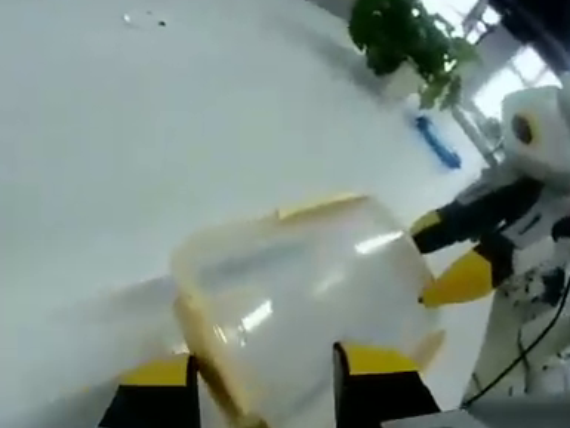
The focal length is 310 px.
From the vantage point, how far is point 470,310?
0.402 meters

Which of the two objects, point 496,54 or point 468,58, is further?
point 496,54

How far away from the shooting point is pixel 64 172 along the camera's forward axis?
16.6 centimetres

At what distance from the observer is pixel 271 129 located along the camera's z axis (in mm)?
332

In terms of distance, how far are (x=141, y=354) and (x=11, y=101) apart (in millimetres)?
207

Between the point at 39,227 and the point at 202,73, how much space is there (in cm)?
24.9

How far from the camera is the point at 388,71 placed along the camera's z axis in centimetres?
66.2

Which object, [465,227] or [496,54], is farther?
[496,54]

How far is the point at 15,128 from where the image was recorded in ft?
0.502

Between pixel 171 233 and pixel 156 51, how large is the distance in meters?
0.227

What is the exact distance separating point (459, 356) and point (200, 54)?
49.6cm

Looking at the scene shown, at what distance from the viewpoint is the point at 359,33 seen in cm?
67.9

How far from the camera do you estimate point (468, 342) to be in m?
0.353

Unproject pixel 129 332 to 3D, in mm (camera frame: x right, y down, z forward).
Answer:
(-82, 64, 145)

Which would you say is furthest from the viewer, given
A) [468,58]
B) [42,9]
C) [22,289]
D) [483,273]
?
[468,58]

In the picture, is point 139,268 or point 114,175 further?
point 114,175

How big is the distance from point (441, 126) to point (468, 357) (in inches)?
38.59

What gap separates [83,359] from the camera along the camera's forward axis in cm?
12.2

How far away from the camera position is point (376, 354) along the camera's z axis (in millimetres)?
97

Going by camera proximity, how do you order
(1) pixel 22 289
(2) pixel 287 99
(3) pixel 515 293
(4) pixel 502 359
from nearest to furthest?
(1) pixel 22 289 < (2) pixel 287 99 < (4) pixel 502 359 < (3) pixel 515 293

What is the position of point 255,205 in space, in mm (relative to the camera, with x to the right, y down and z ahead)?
(-24, -7, 255)

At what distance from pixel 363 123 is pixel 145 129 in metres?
0.394

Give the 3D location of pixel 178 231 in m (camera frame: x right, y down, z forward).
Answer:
(-0.070, 0.012, 0.198)
